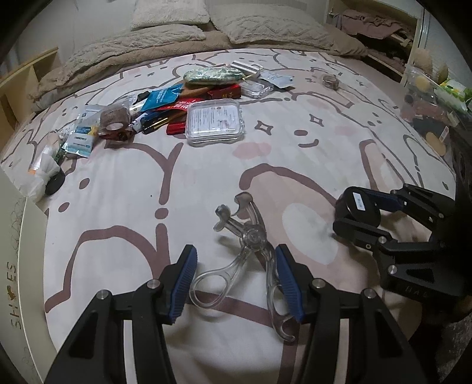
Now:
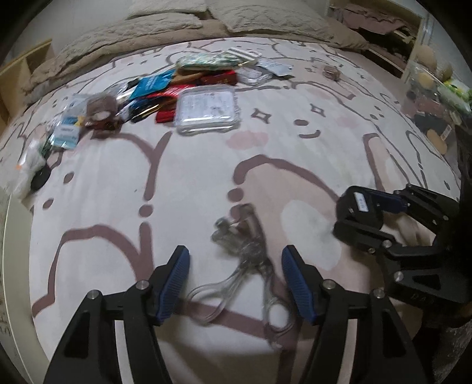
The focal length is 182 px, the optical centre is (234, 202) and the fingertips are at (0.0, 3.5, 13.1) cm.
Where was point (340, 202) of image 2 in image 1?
[338, 203]
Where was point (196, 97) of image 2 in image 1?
[204, 111]
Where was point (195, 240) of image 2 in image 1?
[205, 240]
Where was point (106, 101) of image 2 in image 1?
[119, 113]
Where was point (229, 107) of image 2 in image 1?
[234, 120]
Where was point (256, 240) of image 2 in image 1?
[256, 226]
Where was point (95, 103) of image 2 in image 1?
[109, 115]
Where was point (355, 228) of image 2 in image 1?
[353, 226]
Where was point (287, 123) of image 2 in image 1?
[287, 133]
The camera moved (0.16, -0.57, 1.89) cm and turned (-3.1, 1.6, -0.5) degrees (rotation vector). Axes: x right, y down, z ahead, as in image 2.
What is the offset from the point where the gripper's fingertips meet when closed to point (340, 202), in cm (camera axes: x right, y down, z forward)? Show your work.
Same point in image 1: (338, 203)
Lens distortion: too large to triangulate
Depth by eye ≈ 13.8 cm
Right of the camera ≈ 9.2 cm
Down from the camera ≈ 0.0 cm
Offset = (right, down, depth) − fingertips = (9.2, 0.0, 13.8) − (0.0, 3.5, 13.1) = (9.2, -3.5, 0.7) cm
Would the fingertips close on that exact spot? no
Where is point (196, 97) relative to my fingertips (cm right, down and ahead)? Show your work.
Same point in image 1: (204, 111)
Lens distortion: too large to triangulate
Depth by eye ≈ 19.9 cm
Right of the camera ≈ -4.7 cm
Down from the camera ≈ -13.3 cm
Offset = (right, down, depth) − fingertips = (-4.7, -13.3, 19.9) − (0.0, 3.5, 13.1) = (-4.7, -16.8, 6.8) cm
Would the fingertips close on that exact spot? no
